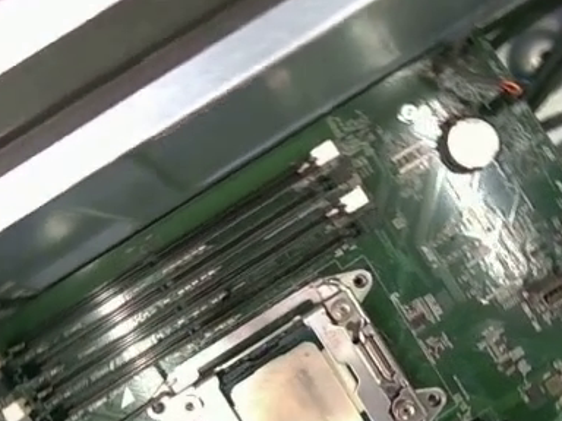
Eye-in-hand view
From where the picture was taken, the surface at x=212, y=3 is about 0.082 m away.
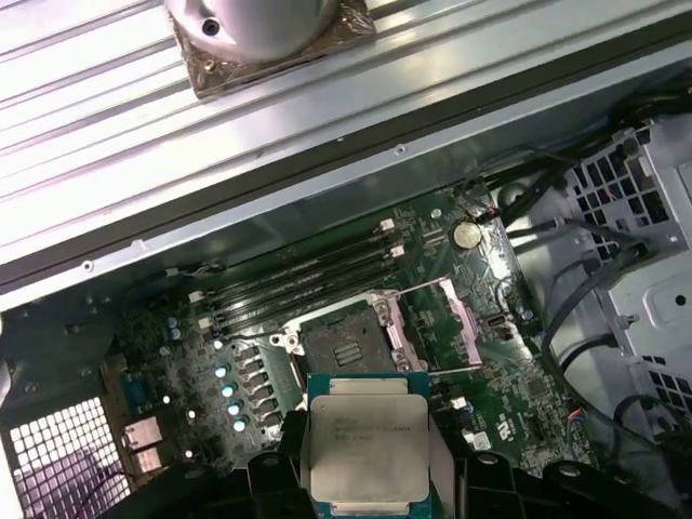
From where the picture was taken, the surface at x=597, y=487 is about 0.099 m away.
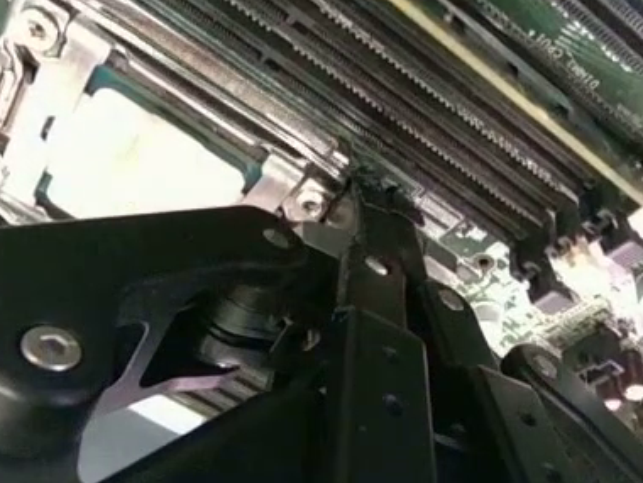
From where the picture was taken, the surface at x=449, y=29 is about 0.128 m away.
